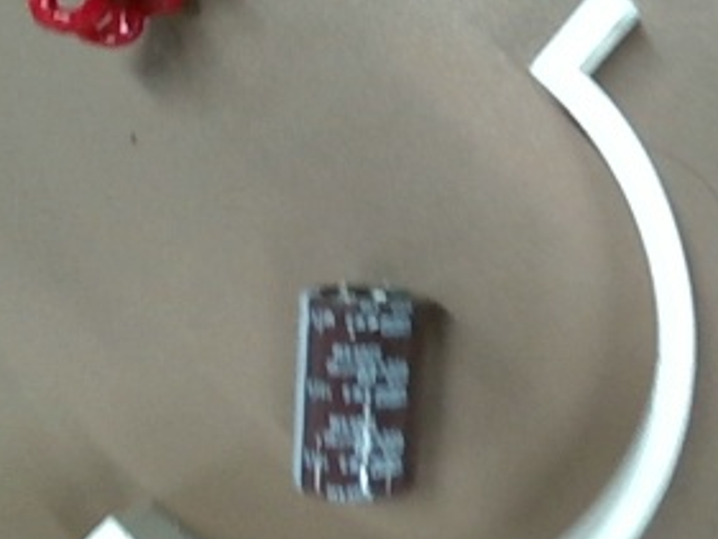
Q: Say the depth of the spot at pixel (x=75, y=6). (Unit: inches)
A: 9.1 inches.
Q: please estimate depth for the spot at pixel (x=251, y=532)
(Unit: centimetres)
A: 26.4 centimetres.
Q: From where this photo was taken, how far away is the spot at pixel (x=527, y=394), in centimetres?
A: 24.0 centimetres.
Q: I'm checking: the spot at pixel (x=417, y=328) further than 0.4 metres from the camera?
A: No.
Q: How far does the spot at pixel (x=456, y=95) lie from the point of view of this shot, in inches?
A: 9.4 inches.
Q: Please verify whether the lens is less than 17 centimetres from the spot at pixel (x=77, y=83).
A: No.
